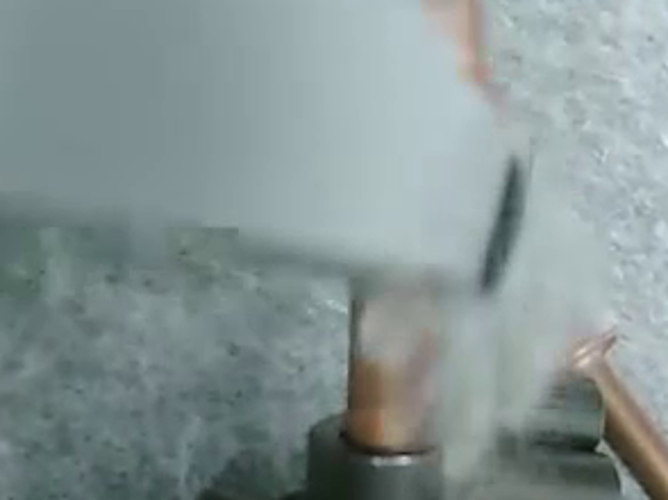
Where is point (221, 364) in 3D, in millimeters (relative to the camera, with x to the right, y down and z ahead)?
(-22, 23, 203)

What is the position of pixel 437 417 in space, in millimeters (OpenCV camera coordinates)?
(11, 18, 112)

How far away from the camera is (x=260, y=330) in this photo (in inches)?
8.31

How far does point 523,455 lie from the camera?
0.604 feet

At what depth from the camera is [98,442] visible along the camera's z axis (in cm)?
18.5

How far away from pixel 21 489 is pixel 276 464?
4.4 cm

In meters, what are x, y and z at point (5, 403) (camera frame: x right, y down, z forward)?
(-0.057, 0.027, 0.185)

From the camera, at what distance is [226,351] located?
0.674ft

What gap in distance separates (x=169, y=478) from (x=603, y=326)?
0.112 meters

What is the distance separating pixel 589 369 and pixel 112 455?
3.95 inches

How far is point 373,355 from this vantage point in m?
0.111

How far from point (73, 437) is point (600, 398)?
0.340 feet

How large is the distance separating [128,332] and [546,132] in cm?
13.7

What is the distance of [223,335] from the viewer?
0.207 m

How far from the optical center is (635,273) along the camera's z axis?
0.845 feet

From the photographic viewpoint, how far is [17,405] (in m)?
0.185

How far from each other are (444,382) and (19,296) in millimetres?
112

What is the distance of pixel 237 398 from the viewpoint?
0.654 feet
